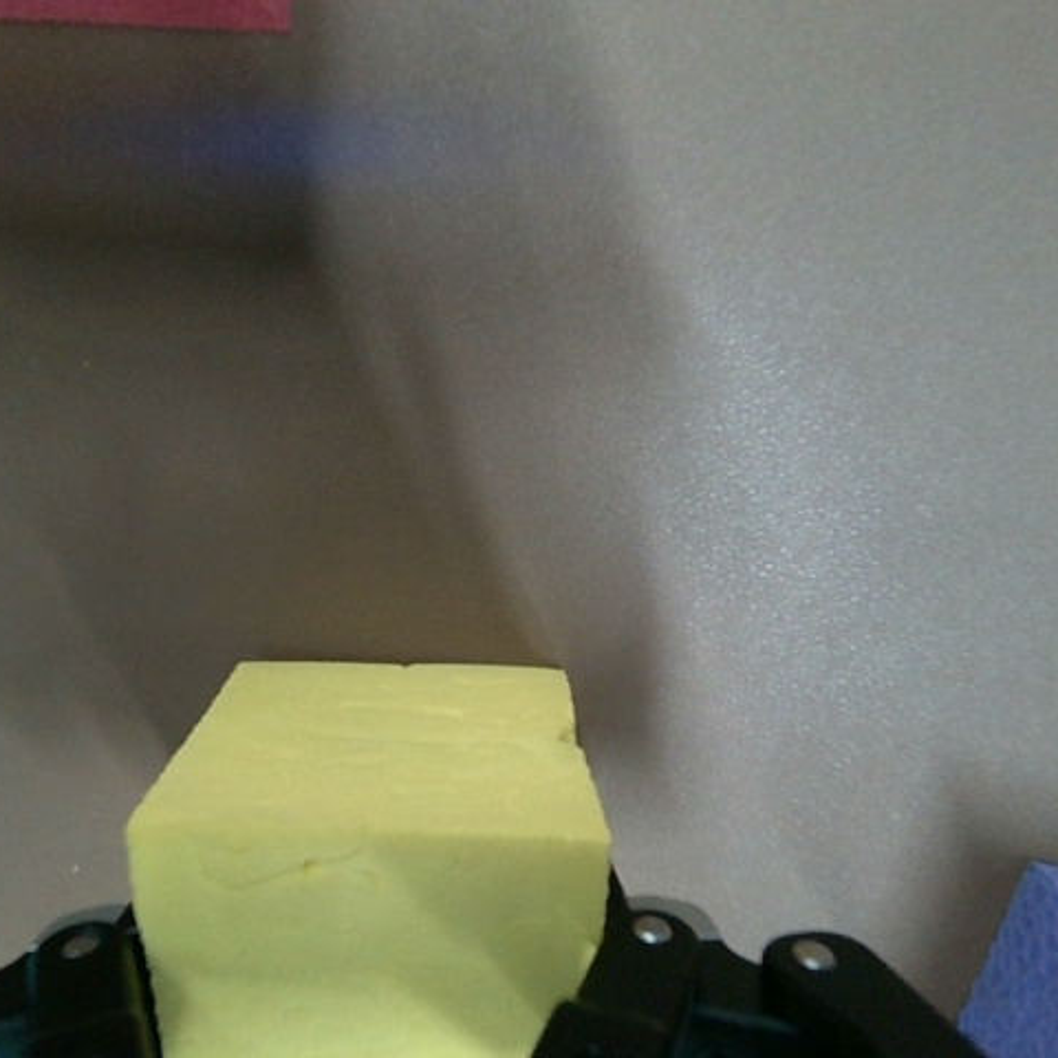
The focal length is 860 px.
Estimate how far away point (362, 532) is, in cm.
15.7
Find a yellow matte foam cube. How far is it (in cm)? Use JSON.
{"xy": [369, 847], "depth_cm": 10.5}
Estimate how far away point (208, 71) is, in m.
0.142
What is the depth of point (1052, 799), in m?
0.154
